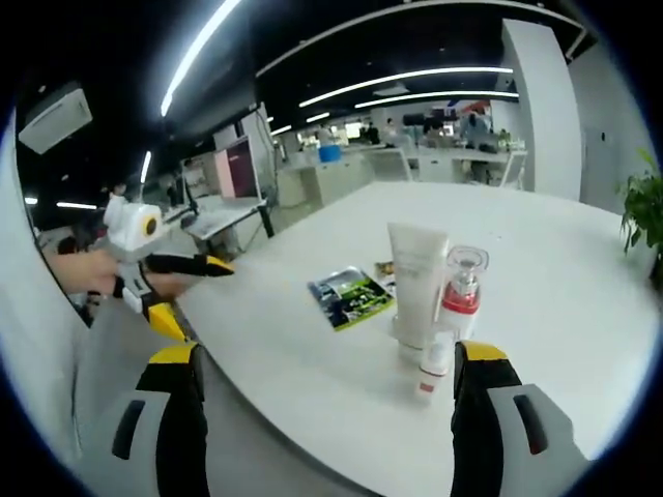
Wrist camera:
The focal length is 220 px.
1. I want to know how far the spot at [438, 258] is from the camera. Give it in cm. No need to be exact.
Approximately 18 centimetres.
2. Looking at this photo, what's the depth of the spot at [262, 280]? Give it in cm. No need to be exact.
53 centimetres, roughly.
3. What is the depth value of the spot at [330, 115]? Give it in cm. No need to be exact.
425 centimetres, roughly.
